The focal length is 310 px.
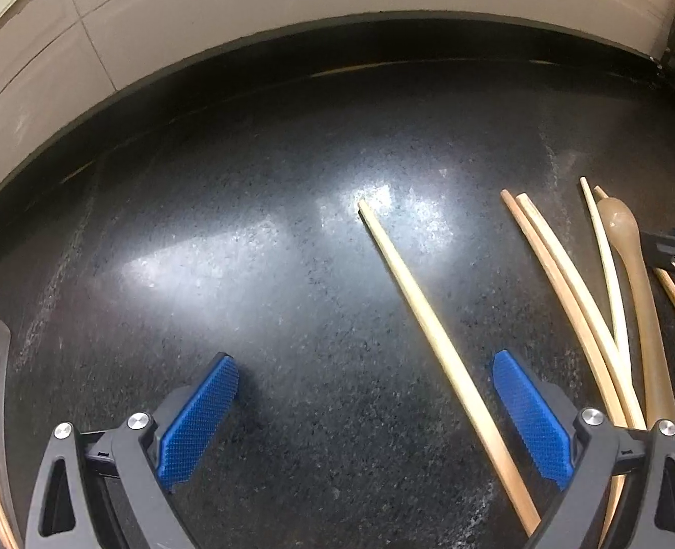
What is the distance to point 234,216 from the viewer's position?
149mm

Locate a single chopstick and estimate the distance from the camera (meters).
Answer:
(428, 322), 0.116 meters

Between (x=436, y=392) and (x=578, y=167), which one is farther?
(x=578, y=167)

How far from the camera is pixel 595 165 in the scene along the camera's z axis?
14.4 centimetres

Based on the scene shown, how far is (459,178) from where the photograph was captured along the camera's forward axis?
14.6cm

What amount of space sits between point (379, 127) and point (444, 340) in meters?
0.124

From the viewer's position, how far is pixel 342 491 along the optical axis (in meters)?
0.095

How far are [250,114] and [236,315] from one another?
0.136 metres

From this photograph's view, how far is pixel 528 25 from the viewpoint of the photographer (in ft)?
0.570

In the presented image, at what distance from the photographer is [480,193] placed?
0.462ft

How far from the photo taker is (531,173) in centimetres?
14.5

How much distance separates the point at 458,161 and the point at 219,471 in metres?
0.186

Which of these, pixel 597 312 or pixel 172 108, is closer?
pixel 597 312

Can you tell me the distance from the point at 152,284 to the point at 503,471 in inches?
6.95

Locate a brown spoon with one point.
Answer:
(637, 282)

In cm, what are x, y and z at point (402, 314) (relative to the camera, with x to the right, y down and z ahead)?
(2.5, 1.6, 12.1)

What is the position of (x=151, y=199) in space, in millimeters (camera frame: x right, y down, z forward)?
(-114, -44, 162)

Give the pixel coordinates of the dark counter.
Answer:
(260, 292)

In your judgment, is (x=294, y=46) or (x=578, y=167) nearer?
(x=578, y=167)

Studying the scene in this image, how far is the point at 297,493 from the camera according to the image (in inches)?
3.78
